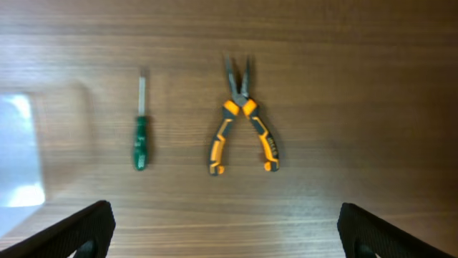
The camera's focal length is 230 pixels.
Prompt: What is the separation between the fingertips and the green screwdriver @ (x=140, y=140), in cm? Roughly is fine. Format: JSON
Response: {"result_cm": 24}

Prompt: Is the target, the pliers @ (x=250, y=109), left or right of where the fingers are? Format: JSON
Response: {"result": "right"}

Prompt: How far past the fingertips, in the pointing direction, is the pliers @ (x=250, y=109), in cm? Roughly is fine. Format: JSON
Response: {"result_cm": 21}

